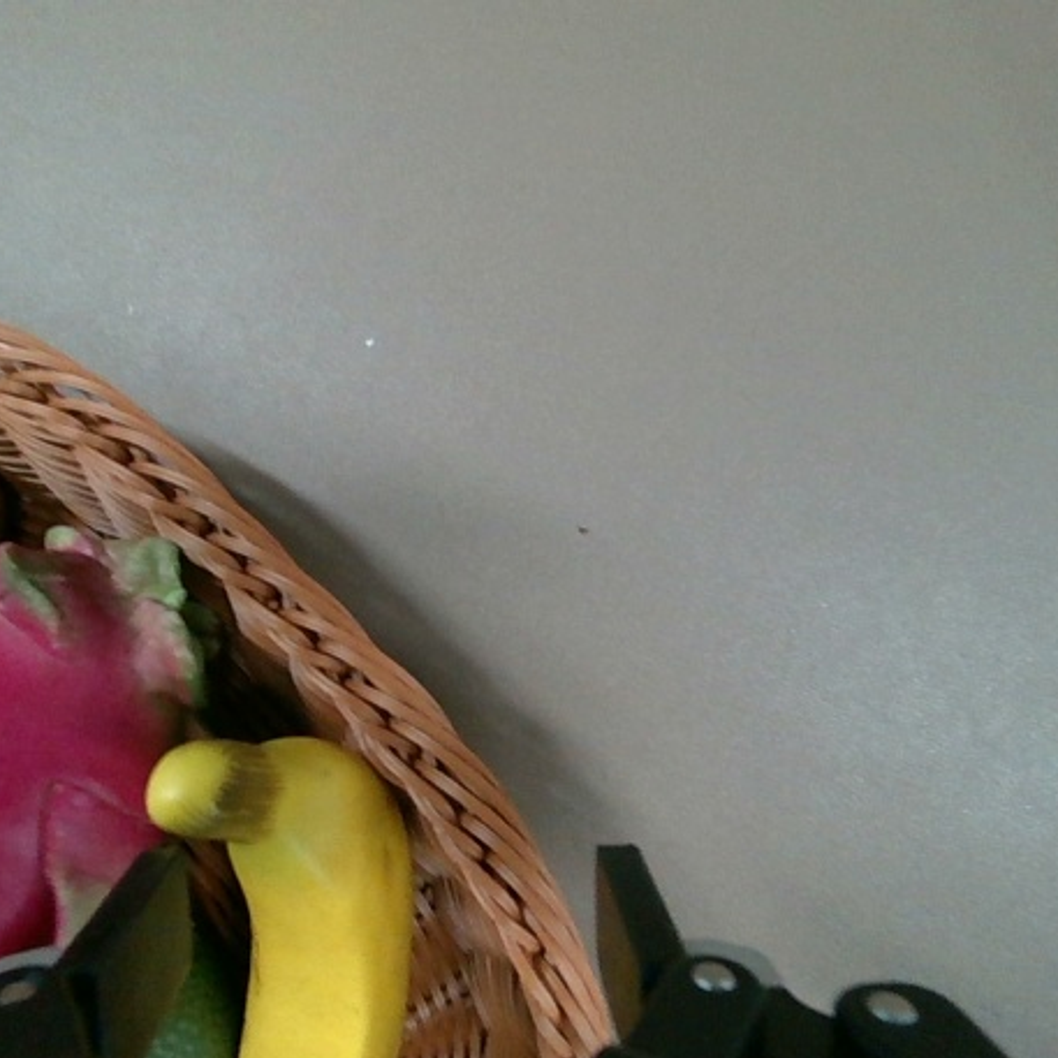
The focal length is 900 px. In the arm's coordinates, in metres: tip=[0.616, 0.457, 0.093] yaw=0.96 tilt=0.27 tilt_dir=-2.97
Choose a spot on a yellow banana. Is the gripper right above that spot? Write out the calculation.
Yellow banana: pixel (309, 820)
Spot straight below the gripper: (429, 842)
Gap right in the picture ≈ -0.022 m
Gap up in the picture ≈ 0.008 m
Picture right, in the arm's axes = (cos(yaw), sin(yaw)) = (cos(0.96), sin(0.96)) = (0.574, 0.819)
Picture up, in the arm's axes = (-sin(yaw), cos(yaw)) = (-0.819, 0.574)
Move = gap right * picture right + gap up * picture up = -0.022 * (0.574, 0.819) + 0.008 * (-0.819, 0.574) = (-0.019, -0.013) m
New position = tip + move = (0.616, 0.457) + (-0.019, -0.013) = (0.597, 0.444) m
Length of the move = sqrt((-0.019)^2 + (-0.013)^2) = 0.023 m
Lined up (within 0.02 m)? 0.023 >= 0.02, so no
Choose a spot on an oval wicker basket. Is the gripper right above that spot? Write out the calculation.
Oval wicker basket: pixel (508, 1017)
Spot straight below the gripper: (429, 842)
Gap right in the picture ≈ 0.016 m
Gap up in the picture ≈ -0.042 m
Picture right, in the arm's axes = (cos(yaw), sin(yaw)) = (cos(0.96), sin(0.96)) = (0.574, 0.819)
Picture up, in the arm's axes = (-sin(yaw), cos(yaw)) = (-0.819, 0.574)
Move = gap right * picture right + gap up * picture up = 0.016 * (0.574, 0.819) + (-0.042) * (-0.819, 0.574) = (0.044, -0.011) m
New position = tip + move = (0.616, 0.457) + (0.044, -0.011) = (0.660, 0.446) m
Length of the move = sqrt(0.044^2 + (-0.011)^2) = 0.045 m
Lined up (within 0.02 m)? 0.045 >= 0.02, so no
